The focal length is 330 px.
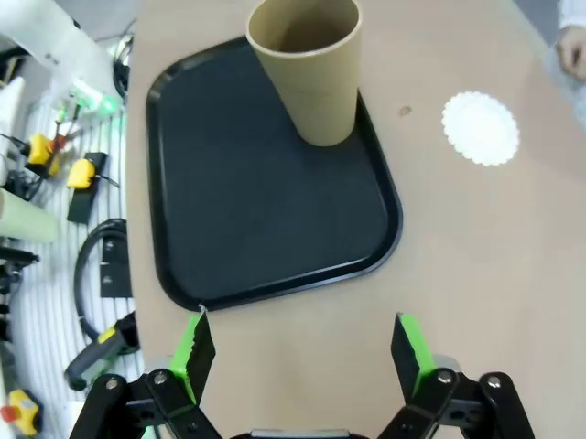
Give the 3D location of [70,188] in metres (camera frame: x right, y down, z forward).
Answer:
(-0.482, -0.083, 0.591)

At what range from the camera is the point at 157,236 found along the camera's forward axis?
0.351 m

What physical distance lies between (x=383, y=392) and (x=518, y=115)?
347 mm

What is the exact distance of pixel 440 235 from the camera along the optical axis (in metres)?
0.310

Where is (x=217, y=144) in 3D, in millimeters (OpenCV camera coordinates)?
(-94, -99, 376)

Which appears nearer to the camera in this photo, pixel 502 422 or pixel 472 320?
pixel 502 422

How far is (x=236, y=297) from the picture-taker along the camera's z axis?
12.86 inches

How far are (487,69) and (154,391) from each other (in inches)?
18.02

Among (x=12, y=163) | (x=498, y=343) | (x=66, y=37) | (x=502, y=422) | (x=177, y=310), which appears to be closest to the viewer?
(x=502, y=422)

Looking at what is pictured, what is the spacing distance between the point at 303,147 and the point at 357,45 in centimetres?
15.5

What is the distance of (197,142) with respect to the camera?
38.2 cm

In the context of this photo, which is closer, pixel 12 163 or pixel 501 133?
pixel 501 133

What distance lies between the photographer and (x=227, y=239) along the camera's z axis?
34.6 cm

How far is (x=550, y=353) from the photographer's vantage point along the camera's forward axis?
257 mm

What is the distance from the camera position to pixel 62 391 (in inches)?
19.36

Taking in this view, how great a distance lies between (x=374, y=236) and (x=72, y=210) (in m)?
0.580

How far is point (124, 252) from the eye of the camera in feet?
1.696

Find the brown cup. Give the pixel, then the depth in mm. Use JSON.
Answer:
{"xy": [311, 69], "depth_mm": 209}
